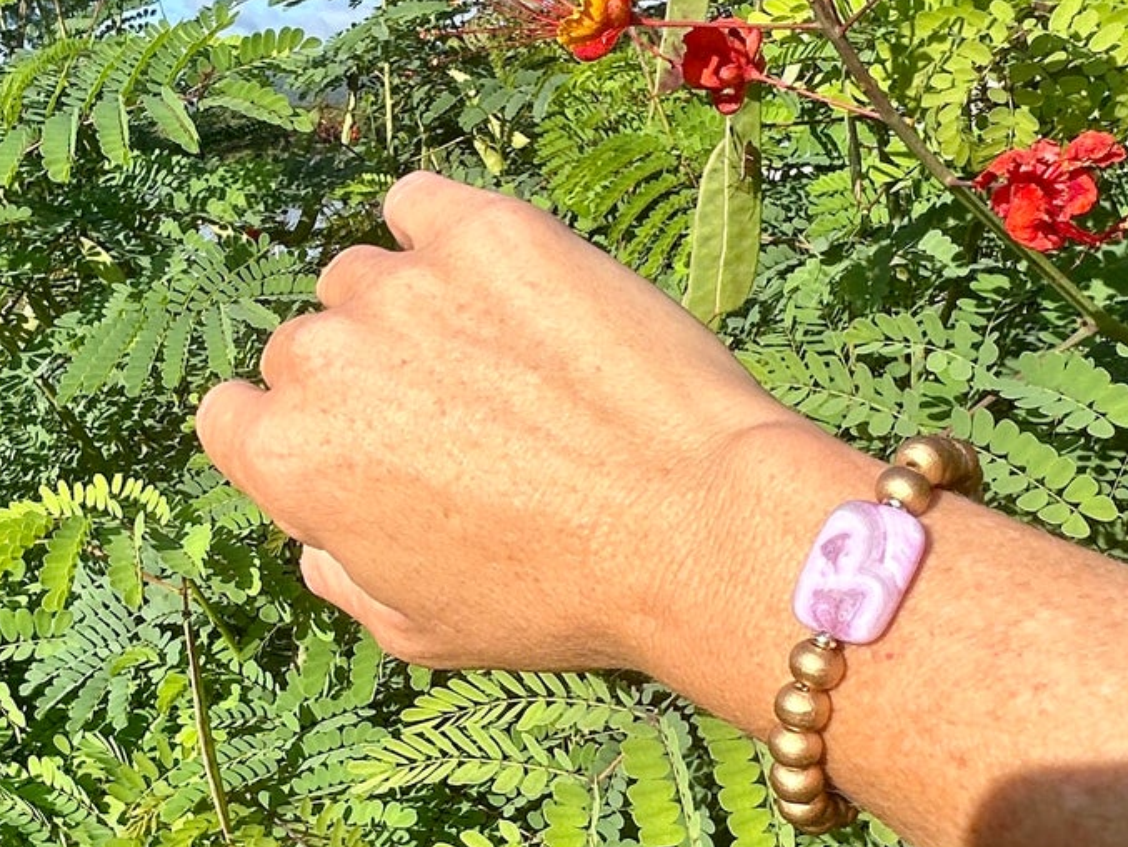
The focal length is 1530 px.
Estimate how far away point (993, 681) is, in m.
0.25
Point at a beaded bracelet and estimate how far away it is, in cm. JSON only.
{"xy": [853, 614], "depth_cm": 26.7}
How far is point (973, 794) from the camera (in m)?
0.25
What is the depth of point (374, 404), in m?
0.33
